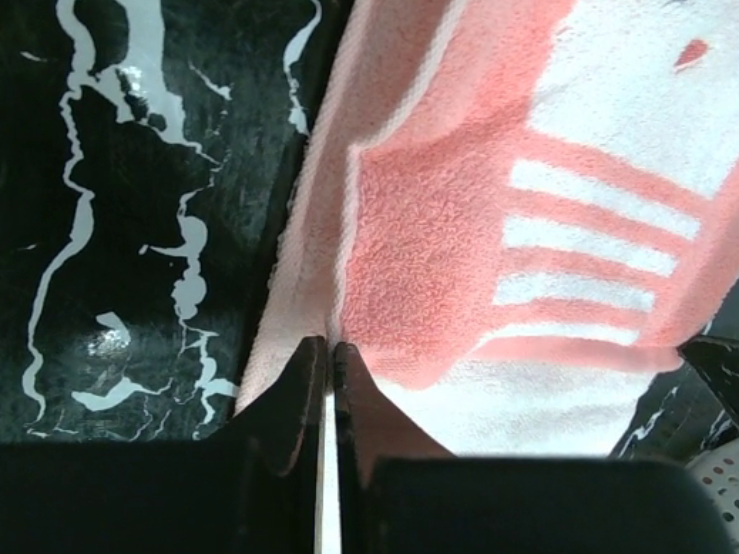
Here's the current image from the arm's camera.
[request] What is the depth value of pixel (467, 281) (centimeters)? Answer in a sentence.
[reply] The z-distance from the camera to pixel (467, 281) is 18.1 cm.
[request] how far away is pixel (467, 281) from pixel (564, 420)
(in centimeters) Answer in a sentence.
[reply] The real-world distance between pixel (564, 420) and pixel (467, 281) is approximately 12.8 cm.
[request] How far into the scene is pixel (239, 339), counting from the camera (centimeters)? Answer in a sentence.
[reply] Relative to the camera, pixel (239, 339) sits at a depth of 15.5 cm.
